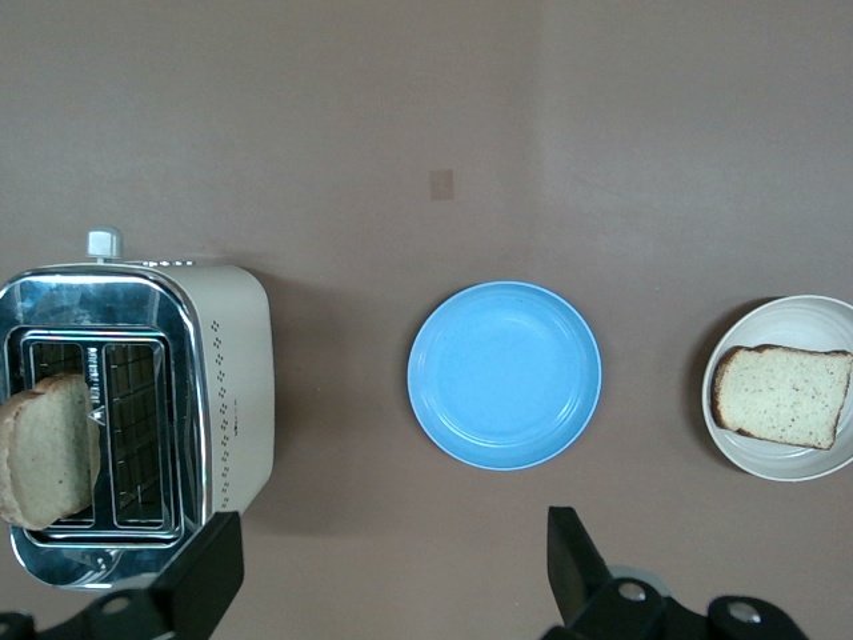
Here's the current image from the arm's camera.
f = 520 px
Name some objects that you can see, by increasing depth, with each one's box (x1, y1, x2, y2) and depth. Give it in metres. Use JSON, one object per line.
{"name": "bread slice", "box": [0, 375, 99, 529], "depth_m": 0.362}
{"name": "silver toaster", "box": [0, 228, 275, 588], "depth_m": 0.366}
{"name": "bread slice", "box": [712, 344, 853, 449], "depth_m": 0.534}
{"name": "white plate", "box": [702, 295, 853, 481], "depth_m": 0.535}
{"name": "blue plate", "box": [408, 281, 602, 471], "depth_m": 0.543}

